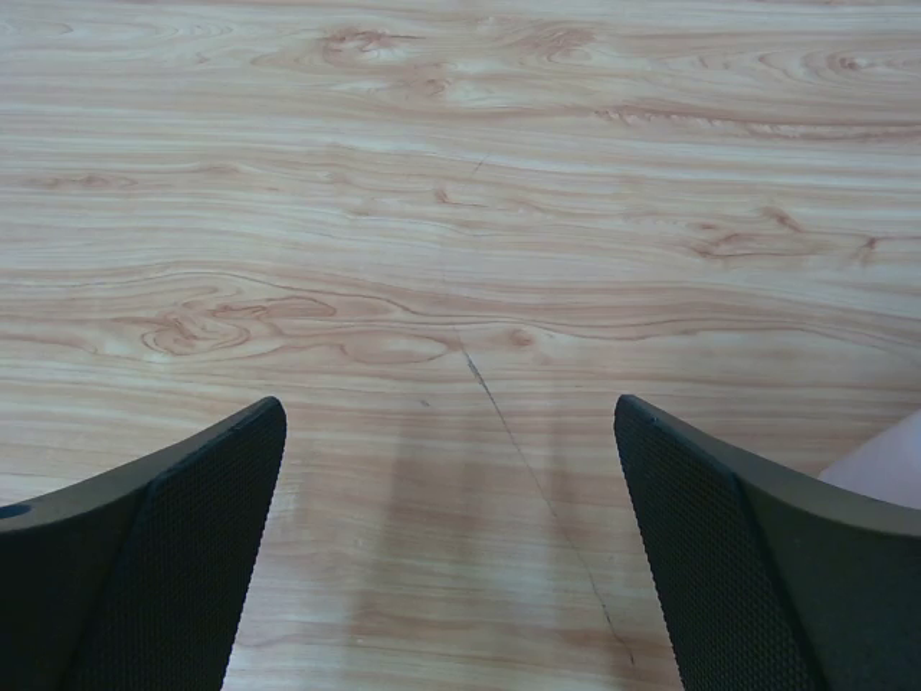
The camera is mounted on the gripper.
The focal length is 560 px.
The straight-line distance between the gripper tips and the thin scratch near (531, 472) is 2.9 in.
